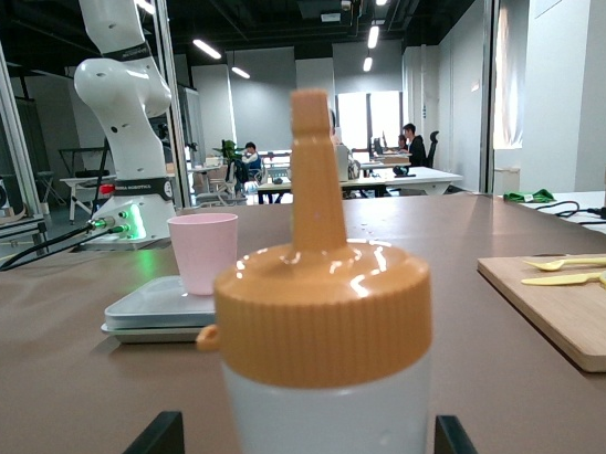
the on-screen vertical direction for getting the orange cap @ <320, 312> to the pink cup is up
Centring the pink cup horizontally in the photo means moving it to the right.
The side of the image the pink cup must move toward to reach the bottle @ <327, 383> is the right.
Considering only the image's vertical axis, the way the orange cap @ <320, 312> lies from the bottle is up.
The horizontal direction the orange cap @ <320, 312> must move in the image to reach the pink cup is left.
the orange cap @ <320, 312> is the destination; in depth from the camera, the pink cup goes closer
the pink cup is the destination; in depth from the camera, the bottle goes farther
